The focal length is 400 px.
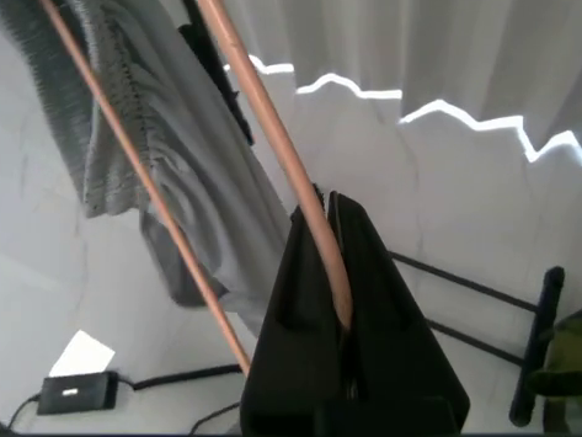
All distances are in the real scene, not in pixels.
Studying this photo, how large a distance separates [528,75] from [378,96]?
1.582 ft

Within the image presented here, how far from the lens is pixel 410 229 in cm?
118.5

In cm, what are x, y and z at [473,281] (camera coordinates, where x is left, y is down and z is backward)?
(-50.2, 17.3, -107.6)

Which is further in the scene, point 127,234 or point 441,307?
point 127,234

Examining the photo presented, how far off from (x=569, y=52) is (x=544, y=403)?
2.789 ft

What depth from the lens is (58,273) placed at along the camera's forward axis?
134.9 centimetres

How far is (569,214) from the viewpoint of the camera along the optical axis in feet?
3.642

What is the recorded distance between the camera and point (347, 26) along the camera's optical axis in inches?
48.82

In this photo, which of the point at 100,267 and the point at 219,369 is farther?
the point at 100,267

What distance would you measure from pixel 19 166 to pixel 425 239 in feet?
5.353

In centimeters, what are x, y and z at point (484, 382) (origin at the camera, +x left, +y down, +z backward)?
(-47.9, 40.6, -96.3)

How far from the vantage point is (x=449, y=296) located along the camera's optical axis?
1072mm

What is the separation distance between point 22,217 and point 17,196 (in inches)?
4.67

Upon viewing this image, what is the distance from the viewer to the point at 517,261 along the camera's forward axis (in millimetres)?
1079

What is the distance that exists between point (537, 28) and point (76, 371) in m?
1.568

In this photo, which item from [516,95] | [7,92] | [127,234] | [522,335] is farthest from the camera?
[7,92]

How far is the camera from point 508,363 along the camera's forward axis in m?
0.970

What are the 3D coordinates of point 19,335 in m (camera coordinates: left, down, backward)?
(0.866, 0.374, -1.256)

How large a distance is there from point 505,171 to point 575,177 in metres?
0.193

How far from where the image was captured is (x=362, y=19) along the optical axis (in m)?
1.188

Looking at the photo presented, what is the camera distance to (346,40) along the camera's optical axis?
129.1 cm

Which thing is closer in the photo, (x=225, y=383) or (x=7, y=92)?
(x=225, y=383)

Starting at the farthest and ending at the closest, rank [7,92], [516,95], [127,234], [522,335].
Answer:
[7,92] > [127,234] > [516,95] > [522,335]
